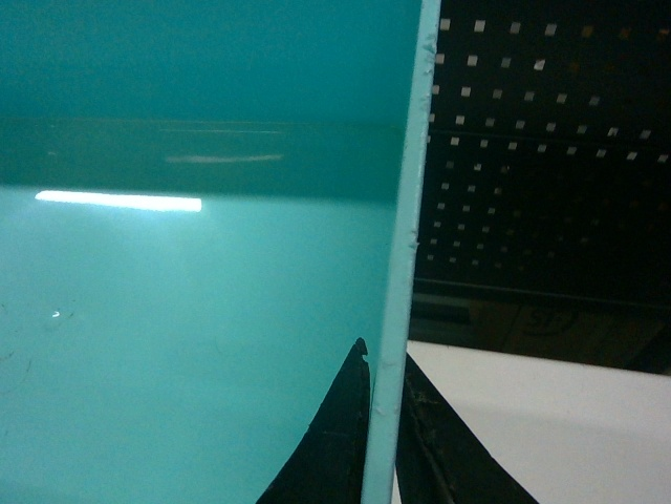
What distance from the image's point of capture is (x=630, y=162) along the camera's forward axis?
0.538 metres

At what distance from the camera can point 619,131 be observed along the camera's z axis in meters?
0.512

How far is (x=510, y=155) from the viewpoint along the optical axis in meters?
0.555

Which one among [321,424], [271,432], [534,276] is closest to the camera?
[321,424]

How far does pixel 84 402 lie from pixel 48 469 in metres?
0.026

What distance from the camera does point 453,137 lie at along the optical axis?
54.9cm

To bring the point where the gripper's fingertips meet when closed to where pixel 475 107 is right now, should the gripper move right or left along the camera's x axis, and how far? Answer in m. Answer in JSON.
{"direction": "right", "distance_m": 0.154}

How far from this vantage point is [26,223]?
0.200 m

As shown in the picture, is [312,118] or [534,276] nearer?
[312,118]

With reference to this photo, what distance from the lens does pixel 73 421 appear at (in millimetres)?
165

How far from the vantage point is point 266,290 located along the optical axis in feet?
0.565

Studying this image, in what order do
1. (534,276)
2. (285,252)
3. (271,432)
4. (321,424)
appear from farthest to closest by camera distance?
(534,276) > (285,252) > (271,432) > (321,424)

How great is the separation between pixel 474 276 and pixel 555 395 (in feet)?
1.208

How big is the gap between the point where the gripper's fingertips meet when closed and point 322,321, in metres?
0.066

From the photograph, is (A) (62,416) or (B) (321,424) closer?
(B) (321,424)

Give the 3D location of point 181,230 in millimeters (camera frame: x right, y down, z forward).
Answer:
(-72, -13, 187)

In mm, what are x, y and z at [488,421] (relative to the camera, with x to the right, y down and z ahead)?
(123, 137, 355)

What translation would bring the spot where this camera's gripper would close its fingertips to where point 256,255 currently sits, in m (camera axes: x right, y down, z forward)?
(-0.046, -0.025, 0.077)

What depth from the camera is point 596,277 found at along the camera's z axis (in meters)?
0.689

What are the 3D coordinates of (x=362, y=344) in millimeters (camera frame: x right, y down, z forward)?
(4, 19, 95)

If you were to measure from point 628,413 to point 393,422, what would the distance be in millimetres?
386

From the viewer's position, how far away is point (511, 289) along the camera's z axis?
28.89 inches

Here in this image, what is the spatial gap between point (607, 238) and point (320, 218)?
2.000 feet

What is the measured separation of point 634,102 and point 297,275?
51.0 centimetres

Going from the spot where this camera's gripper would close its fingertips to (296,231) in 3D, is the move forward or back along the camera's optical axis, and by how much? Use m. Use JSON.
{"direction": "forward", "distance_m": 0.078}

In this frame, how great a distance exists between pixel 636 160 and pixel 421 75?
0.589 m

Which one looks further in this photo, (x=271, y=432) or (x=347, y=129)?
(x=347, y=129)
